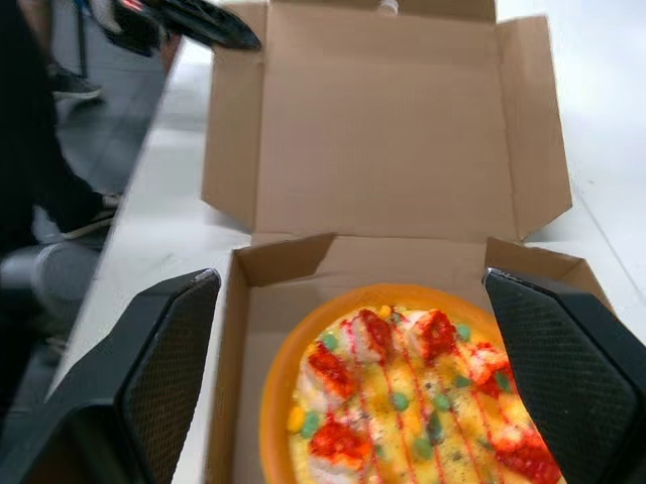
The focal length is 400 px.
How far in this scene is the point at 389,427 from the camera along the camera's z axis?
20.7 centimetres

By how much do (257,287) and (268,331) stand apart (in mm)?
33

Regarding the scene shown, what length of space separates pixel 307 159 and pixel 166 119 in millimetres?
159

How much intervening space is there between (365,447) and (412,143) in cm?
23.2

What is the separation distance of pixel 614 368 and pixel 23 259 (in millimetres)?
458

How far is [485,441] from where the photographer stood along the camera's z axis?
20.6 centimetres

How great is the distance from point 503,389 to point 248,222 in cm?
20.4

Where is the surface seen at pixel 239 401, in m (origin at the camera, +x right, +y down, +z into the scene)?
(-0.048, 0.091, 0.226)

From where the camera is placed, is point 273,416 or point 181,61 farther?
point 181,61

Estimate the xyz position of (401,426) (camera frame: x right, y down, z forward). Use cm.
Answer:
(4.1, 9.7, 20.9)

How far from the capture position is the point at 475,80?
34.6 centimetres

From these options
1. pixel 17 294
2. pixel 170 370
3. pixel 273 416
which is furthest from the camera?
pixel 17 294

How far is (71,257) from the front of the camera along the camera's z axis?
38.9 cm

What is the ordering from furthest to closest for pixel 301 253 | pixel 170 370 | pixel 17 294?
pixel 17 294 → pixel 301 253 → pixel 170 370

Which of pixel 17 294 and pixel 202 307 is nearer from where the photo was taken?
pixel 202 307

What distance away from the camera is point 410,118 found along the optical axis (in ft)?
1.09

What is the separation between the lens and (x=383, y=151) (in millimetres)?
323

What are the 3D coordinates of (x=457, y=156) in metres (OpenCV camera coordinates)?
(0.112, -0.072, 0.329)

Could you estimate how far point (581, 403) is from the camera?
0.07 meters

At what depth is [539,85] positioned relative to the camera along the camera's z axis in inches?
12.51

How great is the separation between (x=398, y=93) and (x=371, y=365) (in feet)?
0.75

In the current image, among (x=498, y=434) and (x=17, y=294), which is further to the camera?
(x=17, y=294)

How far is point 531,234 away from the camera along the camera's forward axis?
0.31 meters
